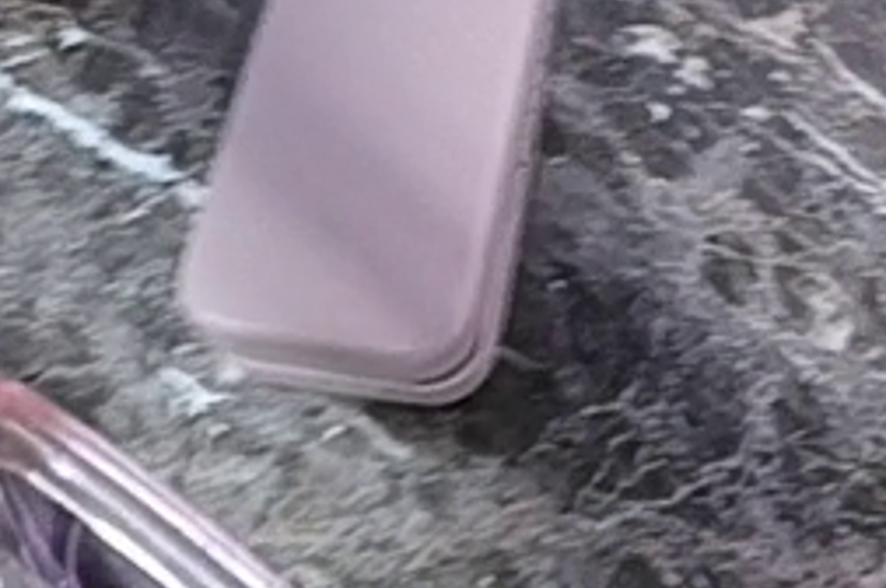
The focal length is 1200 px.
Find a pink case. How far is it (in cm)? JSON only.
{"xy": [351, 260], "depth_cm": 26.1}
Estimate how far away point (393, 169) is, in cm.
26.6
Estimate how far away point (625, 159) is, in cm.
28.7
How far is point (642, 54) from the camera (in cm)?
29.5
